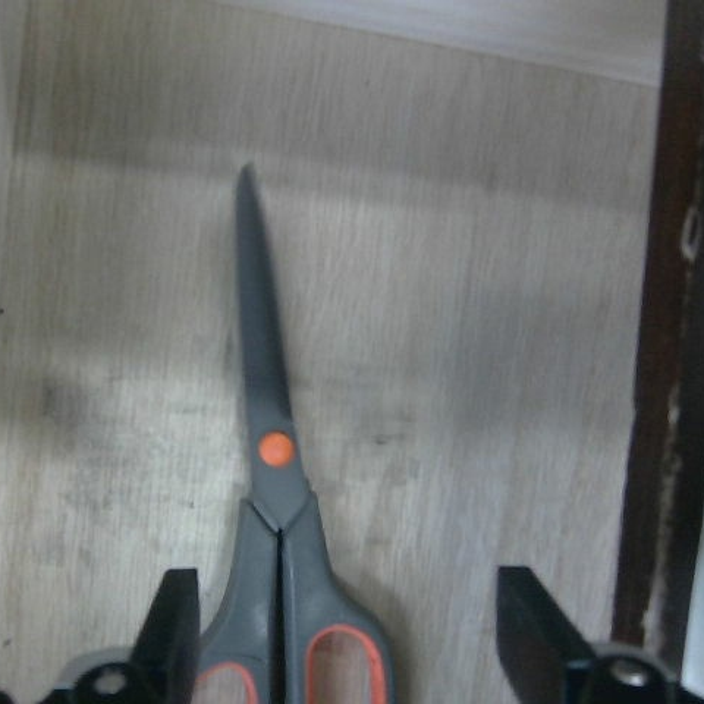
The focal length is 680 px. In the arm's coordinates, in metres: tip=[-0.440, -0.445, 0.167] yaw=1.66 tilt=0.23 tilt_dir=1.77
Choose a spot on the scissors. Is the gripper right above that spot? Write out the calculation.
Scissors: at (283, 602)
Where the gripper would land: (304, 540)
Gap right in the image ≈ -0.007 m
Gap up in the image ≈ -0.018 m
Image right, in the arm's axes = (cos(yaw), sin(yaw)) = (cos(1.66), sin(1.66)) = (-0.089, 0.996)
Image up, in the arm's axes = (-sin(yaw), cos(yaw)) = (-0.996, -0.089)
Move = gap right · image right + gap up · image up = -0.007 · (-0.089, 0.996) + (-0.018) · (-0.996, -0.089) = (0.019, -0.005) m
Target = tip + move = (-0.440, -0.445) + (0.019, -0.005) = (-0.421, -0.450) m
Length of the move = √(0.019² + (-0.005)²) = 0.01965 m
Lined up (within 0.02 m)? 0.01965 < 0.02, so yes
